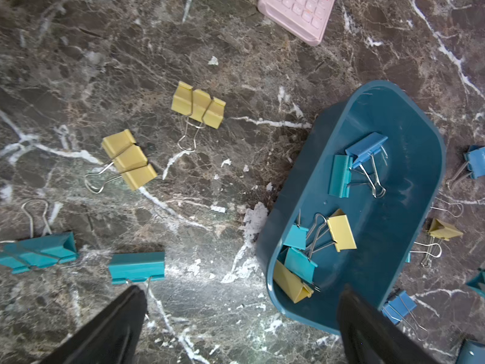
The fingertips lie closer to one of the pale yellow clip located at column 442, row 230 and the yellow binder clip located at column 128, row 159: the yellow binder clip.
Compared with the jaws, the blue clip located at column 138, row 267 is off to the left.
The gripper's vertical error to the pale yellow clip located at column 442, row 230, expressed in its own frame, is 13.0 centimetres down.
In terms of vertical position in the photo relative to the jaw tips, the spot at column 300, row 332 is further down.
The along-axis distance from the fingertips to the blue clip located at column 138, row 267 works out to 8.3 centimetres.
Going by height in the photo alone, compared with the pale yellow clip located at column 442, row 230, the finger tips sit lower.
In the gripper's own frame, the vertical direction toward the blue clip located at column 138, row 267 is down.
